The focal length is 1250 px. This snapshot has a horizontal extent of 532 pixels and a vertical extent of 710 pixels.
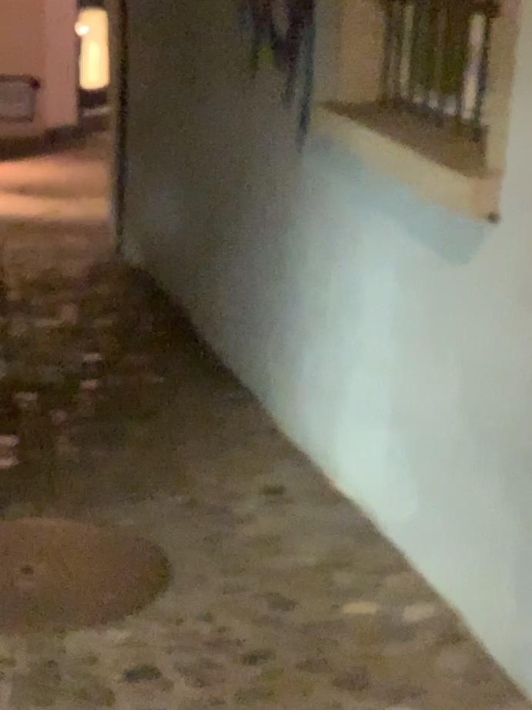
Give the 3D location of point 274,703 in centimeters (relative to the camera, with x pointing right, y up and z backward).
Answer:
(2, -71, -253)

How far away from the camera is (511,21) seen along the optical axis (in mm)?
2584

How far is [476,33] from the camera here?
2.92m

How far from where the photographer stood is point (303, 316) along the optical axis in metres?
4.23

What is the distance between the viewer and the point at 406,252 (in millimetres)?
3347

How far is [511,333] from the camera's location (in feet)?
8.69

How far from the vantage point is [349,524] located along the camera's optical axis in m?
3.48

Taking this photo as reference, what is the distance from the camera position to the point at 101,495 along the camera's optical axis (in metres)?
3.67

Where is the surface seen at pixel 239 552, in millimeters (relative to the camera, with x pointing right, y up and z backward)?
(-68, -518, -3275)

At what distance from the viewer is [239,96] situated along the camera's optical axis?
4.96 meters

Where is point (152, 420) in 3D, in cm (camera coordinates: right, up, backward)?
(-39, -23, -436)

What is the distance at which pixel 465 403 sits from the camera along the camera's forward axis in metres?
2.93
